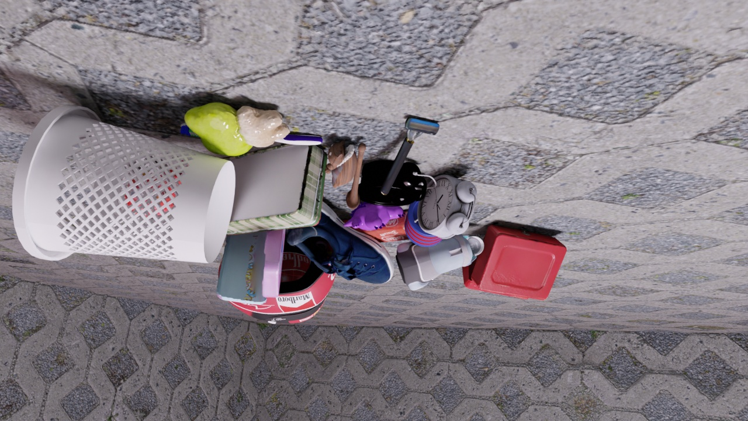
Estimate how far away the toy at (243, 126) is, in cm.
65.7
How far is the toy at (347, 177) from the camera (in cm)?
73.3
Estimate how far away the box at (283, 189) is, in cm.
77.1
